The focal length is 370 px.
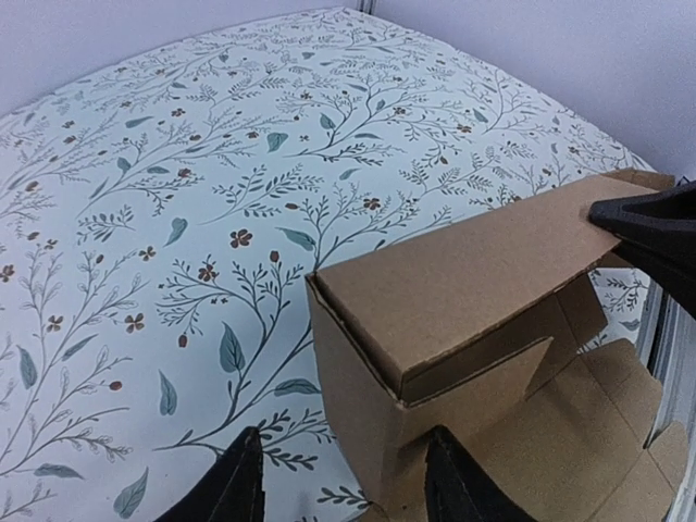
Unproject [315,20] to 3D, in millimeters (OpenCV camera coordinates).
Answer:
(-54, -438, 594)

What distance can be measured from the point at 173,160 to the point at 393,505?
0.31 m

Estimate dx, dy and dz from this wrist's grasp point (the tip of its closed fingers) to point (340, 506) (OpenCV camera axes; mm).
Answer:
(-2, 72, 62)

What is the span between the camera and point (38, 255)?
0.724 feet

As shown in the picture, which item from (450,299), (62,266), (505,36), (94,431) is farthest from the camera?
(505,36)

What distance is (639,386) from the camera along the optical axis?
0.20 meters

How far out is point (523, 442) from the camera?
18.1 centimetres

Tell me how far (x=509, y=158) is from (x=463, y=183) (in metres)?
0.09

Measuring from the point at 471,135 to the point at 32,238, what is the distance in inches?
17.35

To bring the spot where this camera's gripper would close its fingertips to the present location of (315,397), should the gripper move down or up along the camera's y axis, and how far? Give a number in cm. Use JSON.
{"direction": "down", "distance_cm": 2.5}

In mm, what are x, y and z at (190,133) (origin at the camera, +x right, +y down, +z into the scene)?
(-150, -119, 327)

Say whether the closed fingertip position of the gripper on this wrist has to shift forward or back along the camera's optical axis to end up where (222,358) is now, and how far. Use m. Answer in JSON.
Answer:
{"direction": "forward", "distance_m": 0.105}

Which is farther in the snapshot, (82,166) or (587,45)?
(587,45)

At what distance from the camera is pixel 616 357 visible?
0.22 meters

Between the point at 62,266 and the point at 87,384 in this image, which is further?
the point at 62,266

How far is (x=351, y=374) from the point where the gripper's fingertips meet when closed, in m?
0.02

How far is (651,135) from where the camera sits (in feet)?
1.48

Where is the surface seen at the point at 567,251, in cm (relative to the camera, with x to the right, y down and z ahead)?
(7.7, -0.1, 11.3)

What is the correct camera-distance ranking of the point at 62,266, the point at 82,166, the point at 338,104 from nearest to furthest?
the point at 62,266 → the point at 82,166 → the point at 338,104

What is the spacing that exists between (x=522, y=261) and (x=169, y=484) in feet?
0.62

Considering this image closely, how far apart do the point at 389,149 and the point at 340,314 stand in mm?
269

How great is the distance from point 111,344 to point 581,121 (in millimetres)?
642

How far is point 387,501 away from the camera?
0.14 metres

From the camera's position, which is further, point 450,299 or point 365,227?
point 365,227

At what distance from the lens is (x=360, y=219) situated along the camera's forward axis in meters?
0.28

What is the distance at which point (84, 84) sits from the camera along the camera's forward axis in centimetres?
39.2

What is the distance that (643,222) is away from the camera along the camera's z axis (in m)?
0.11
